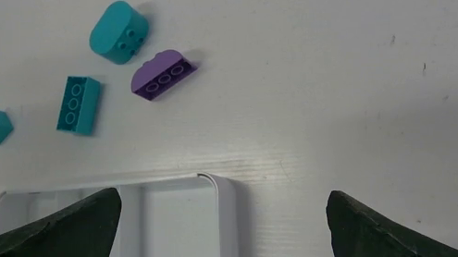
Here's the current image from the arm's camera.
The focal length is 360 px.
**In a left-right flipped copy of this image, is the purple brick seen at [160, 72] to the left or right of the gripper? Format: JSON**
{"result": "right"}

**Suppose the right side of the image were blacked out. Would the purple brick seen at [160, 72] be hidden? Format: JSON**
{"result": "no"}

